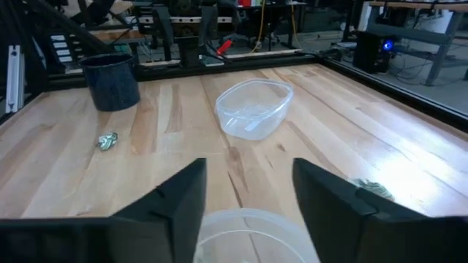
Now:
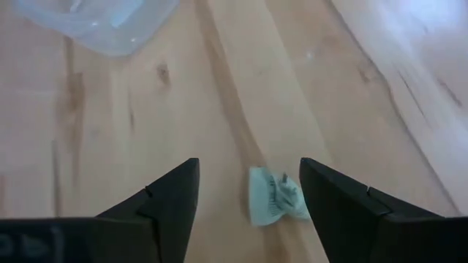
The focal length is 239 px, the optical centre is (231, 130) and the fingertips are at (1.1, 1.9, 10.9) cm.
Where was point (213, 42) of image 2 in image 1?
[303, 136]
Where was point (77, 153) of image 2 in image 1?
[243, 176]
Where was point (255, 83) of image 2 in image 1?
[331, 151]
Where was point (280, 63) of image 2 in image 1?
[341, 144]
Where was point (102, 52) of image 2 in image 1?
[245, 139]
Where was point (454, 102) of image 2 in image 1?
[441, 159]
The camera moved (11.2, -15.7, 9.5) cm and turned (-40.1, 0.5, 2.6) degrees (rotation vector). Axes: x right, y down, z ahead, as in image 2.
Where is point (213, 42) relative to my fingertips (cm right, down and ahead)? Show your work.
Same point in image 1: (303, 136)
Lens distortion: small
Corrected for the turn = (303, 136) rotated by (40.1, -0.5, -2.6) degrees = (317, -66)
Disparity in y = -66 − 42 = -108 px
Pixels from centre = -66 − 130 = -196 px
Depth = (focal length × move down − pixels from centre × move ahead) ÷ disparity = (239 × (-15.7) − (-196) × 9.5) ÷ (-108) = (-3752.3 − (-1862)) ÷ (-108) = -1890.3 ÷ (-108) = 17.5 cm
Right of the camera = (x − centre x) × depth ÷ focal length = (213 − 231) × 17.5 ÷ 239 = -1.3 cm
Down from the camera = (y − centre y) × depth ÷ focal length = (42 − 130) × 17.5 ÷ 239 = -6.4 cm
Offset = (right, down, depth) − fingertips = (-1.3, -6.4, 17.5) − (1.1, 1.9, 10.9) = (-2.4, -8.3, 6.6) cm
Between the fingers? no
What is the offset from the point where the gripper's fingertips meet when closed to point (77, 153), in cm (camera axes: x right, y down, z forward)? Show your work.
Same point in image 1: (243, 176)
Lens distortion: small
Corrected for the turn = (243, 176) rotated by (40.1, -0.5, -2.6) degrees = (240, -4)
Disparity in x = 240 − 77 = 163 px
Pixels from centre = 240 − 231 = 9 px
Depth = (focal length × move right − pixels from centre × move ahead) ÷ disparity = (239 × 11.2 − 9 × 9.5) ÷ 163 = (2676.8 − 85.5) ÷ 163 = 2591.3 ÷ 163 = 15.9 cm
Right of the camera ≈ -10.4 cm
Down from the camera ≈ 1.5 cm
Offset = (right, down, depth) − fingertips = (-10.4, 1.5, 15.9) − (1.1, 1.9, 10.9) = (-11.5, -0.4, 5.0) cm
Between the fingers? no
